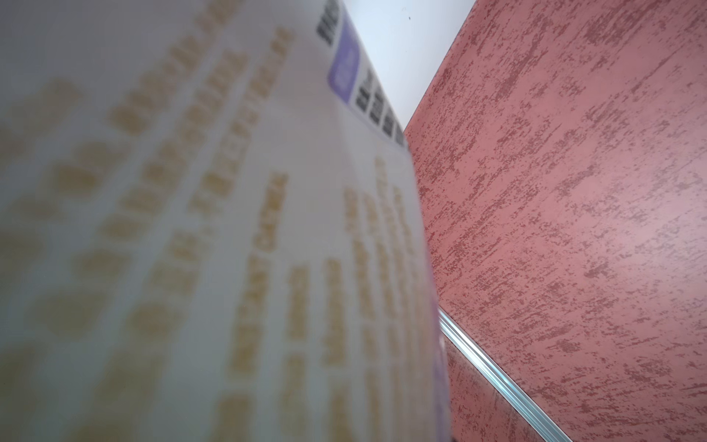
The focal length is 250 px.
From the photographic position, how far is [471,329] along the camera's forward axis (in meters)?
0.697

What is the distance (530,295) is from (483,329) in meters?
0.168

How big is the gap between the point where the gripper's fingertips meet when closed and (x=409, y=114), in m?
0.536

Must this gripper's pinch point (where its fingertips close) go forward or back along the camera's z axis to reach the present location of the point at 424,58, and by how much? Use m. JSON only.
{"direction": "forward", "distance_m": 0.337}

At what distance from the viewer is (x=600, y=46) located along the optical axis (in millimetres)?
381

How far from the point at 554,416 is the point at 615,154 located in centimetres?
60.5

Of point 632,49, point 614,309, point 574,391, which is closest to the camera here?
point 632,49

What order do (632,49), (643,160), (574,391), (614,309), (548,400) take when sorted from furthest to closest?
1. (548,400)
2. (574,391)
3. (614,309)
4. (643,160)
5. (632,49)

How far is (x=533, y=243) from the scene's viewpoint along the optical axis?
526 mm

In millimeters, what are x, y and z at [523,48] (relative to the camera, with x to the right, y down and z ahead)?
(310, -277, 438)

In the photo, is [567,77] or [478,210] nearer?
[567,77]

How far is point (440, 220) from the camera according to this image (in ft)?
2.121

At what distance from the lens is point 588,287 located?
489 millimetres

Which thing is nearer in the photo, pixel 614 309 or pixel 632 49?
pixel 632 49

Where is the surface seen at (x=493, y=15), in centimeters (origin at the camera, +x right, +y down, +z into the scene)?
(26.4, -34.1, 45.0)

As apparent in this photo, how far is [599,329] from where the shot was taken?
1.642 feet

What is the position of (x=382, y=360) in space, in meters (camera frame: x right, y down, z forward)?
(0.008, 0.034, 0.063)

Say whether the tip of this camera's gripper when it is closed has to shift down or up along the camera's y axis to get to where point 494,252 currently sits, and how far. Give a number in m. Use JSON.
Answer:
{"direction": "down", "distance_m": 0.028}

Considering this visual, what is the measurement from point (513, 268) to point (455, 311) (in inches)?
8.33

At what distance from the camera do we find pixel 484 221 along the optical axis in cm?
57.9

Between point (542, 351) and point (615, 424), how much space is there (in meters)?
0.178

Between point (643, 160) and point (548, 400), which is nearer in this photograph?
point (643, 160)

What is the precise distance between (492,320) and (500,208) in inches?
11.45

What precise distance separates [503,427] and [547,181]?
1.964 ft

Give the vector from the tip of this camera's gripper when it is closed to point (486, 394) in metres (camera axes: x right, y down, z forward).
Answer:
(0.374, 0.399, 0.577)

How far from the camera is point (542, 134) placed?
460 millimetres

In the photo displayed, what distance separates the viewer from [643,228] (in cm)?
41.5
